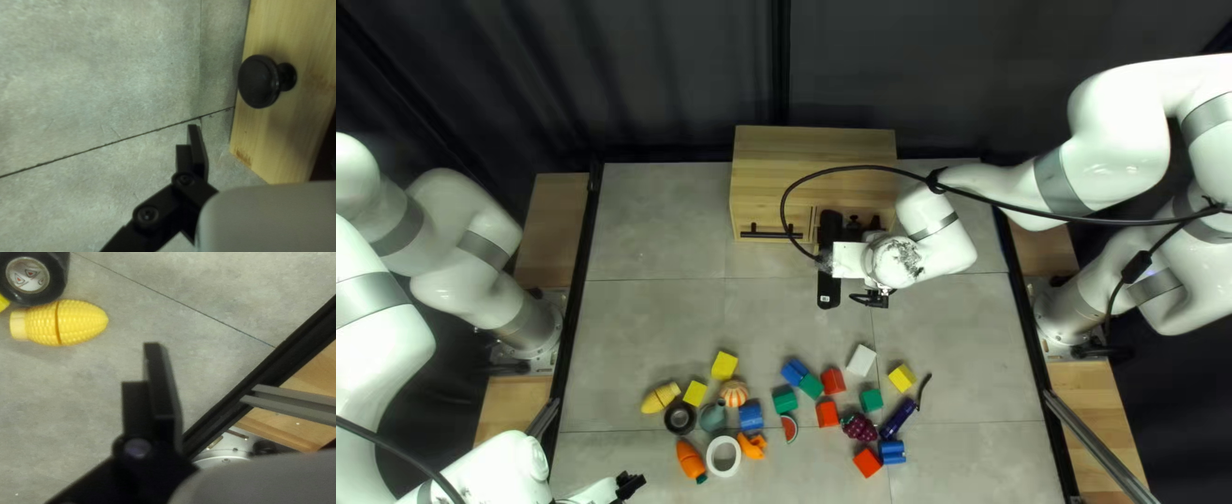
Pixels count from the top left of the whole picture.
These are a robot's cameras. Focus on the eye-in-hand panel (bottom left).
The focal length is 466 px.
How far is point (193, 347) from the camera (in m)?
0.420
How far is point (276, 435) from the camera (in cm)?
49.0
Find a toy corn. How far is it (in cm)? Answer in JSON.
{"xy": [61, 323], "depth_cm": 36.2}
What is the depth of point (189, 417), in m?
0.491
